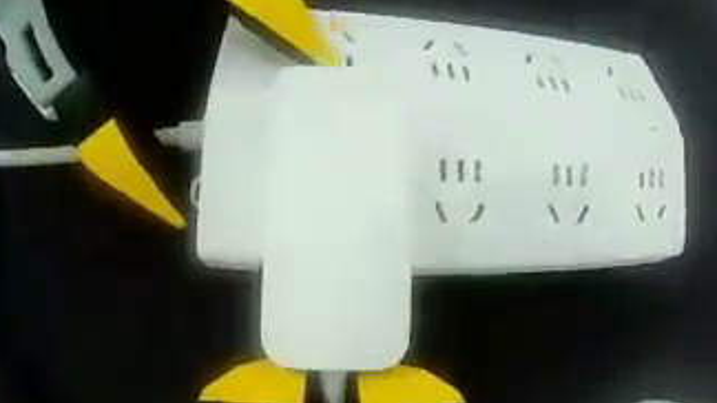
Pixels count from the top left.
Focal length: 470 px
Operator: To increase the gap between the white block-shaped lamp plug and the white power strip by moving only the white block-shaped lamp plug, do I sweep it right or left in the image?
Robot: left
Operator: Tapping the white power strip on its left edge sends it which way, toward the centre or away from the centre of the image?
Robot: away from the centre
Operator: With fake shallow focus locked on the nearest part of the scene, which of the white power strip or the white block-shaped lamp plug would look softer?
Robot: the white power strip
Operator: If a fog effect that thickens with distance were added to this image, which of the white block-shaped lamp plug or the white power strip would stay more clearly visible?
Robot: the white block-shaped lamp plug
